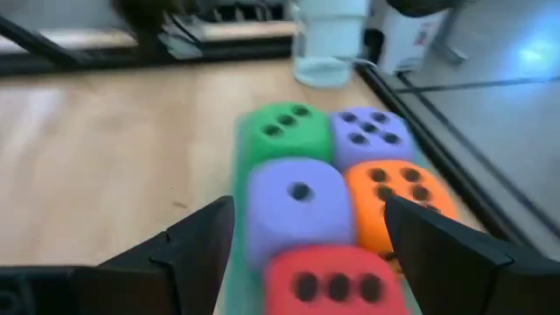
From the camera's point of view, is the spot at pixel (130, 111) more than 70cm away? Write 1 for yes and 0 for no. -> 0
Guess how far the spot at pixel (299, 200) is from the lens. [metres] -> Its depth is about 0.212m.
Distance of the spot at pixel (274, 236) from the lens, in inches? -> Depth: 7.5in.
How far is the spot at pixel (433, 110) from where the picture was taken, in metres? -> The camera is 1.907m from the spot at pixel (433, 110).
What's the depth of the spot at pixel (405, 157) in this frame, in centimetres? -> Around 25.7cm.
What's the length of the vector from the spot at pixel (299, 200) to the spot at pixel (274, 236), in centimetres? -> Estimated: 3.5cm.
